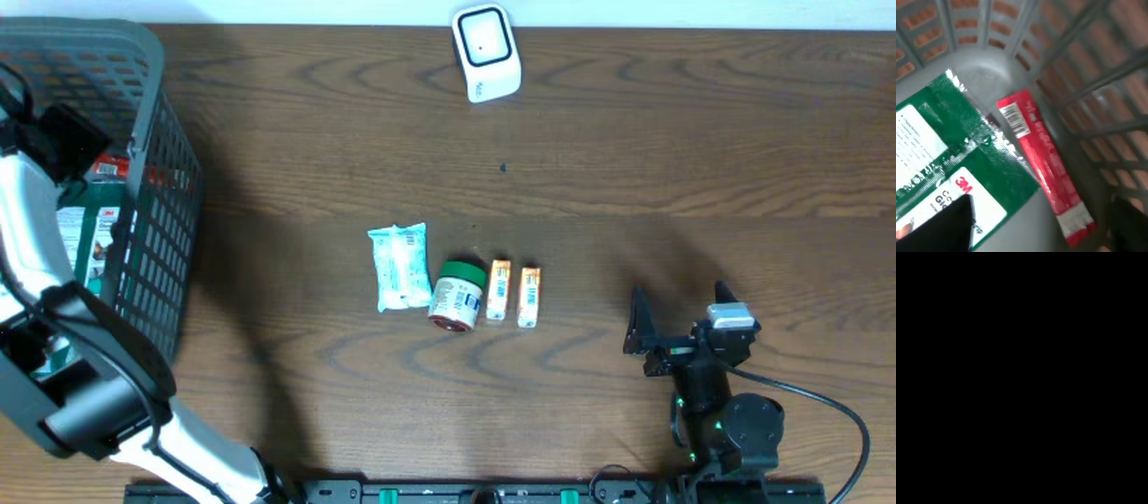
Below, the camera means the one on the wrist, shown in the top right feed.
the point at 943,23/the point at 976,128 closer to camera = the point at 943,23
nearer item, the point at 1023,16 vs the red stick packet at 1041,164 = the point at 1023,16
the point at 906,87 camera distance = 8.1 inches
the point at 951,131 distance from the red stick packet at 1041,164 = 3.5 inches
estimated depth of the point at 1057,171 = 8.8 inches
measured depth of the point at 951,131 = 8.3 inches
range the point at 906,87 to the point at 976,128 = 2.8 inches
